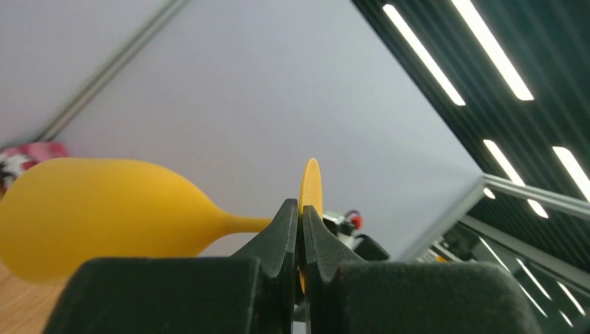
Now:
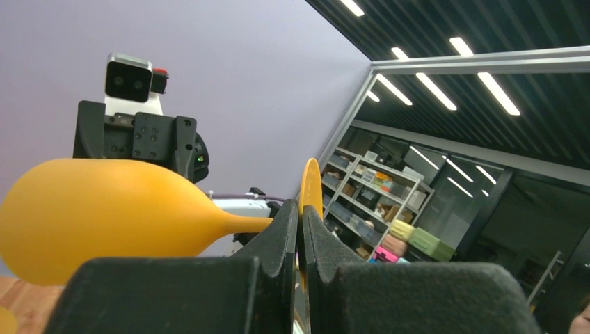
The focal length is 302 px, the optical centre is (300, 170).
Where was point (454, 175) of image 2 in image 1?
[530, 287]
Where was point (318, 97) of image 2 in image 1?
[427, 195]
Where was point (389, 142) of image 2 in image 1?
[460, 229]
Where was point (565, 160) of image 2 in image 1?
out of view
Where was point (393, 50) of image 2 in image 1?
[486, 142]
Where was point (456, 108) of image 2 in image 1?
[547, 216]
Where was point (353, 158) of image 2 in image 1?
hidden
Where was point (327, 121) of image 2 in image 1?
[429, 217]
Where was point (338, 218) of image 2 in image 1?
hidden
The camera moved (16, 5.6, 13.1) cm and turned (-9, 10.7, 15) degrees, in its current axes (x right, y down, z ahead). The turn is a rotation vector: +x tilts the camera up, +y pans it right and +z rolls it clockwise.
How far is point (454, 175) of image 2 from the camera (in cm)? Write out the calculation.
In image 1: (530, 287)
Lens distortion: small
Corrected for the turn = (530, 287) rotated by (9, -10.7, -15) degrees = (459, 179)
Parallax in x = 459 - 454 = 5 px, too small to triangulate
Estimated depth ~ 465.9 cm
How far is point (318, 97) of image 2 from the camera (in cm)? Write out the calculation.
In image 1: (427, 195)
Lens distortion: small
Corrected for the turn = (427, 195) rotated by (9, -10.7, -15) degrees = (362, 123)
Parallax in x = 362 - 318 = 44 px
Pixels from centre = 362 - 300 = 62 px
Depth = (focal length * move right - pixels from centre * move ahead) / parallax = (302 * 16 - 62 * 13.1) / 44 = (4832 - 812.2) / 44 = 4019.8 / 44 = 91.4 cm
